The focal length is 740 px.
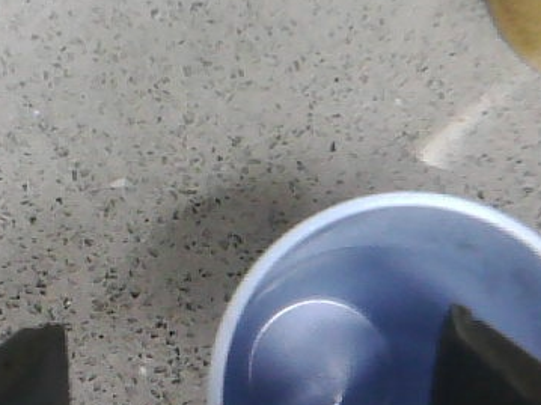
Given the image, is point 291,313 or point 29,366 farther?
point 291,313

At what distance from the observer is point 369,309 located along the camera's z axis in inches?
9.16

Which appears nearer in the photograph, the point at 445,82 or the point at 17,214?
the point at 17,214

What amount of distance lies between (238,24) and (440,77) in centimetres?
7.4

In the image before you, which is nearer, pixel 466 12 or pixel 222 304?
pixel 222 304

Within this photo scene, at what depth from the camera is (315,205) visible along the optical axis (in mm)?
251

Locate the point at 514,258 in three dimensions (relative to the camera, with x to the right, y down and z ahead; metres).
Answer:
(0.049, 0.011, 0.150)

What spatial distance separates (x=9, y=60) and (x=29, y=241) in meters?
0.062

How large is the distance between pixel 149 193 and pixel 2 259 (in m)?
0.051

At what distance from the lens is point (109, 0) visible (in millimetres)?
257

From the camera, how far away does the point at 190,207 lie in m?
0.246

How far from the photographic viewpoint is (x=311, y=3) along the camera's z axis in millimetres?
265

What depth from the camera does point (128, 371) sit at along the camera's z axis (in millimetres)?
233

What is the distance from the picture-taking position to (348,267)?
8.12 inches

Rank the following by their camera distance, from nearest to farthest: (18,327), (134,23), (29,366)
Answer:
(29,366) < (18,327) < (134,23)

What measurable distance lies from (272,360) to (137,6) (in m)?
0.130

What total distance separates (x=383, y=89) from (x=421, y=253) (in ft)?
0.333

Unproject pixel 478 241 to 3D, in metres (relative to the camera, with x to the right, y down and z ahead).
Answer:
(0.043, 0.008, 0.154)

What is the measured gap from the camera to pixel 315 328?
24.1 cm

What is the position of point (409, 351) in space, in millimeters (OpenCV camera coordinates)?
(42, 45, 225)

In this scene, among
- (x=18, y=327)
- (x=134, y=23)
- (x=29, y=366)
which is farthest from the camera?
(x=134, y=23)

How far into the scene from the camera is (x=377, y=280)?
0.208 meters

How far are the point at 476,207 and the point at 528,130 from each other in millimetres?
131
